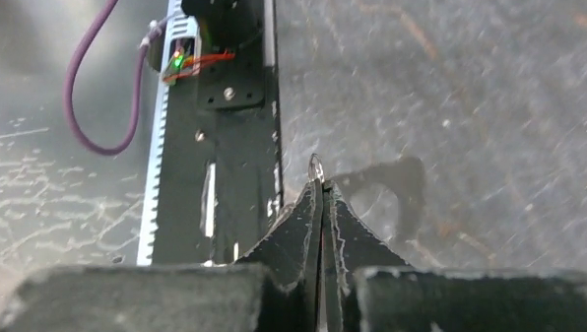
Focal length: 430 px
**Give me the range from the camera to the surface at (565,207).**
About 34.5 centimeters from the camera.

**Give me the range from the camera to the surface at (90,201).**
About 41.8 centimeters from the camera.

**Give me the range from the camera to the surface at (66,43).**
About 51.5 centimeters from the camera.

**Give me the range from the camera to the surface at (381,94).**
About 42.1 centimeters from the camera.

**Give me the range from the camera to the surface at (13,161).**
About 45.2 centimeters from the camera.

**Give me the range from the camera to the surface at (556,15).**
About 42.8 centimeters from the camera.

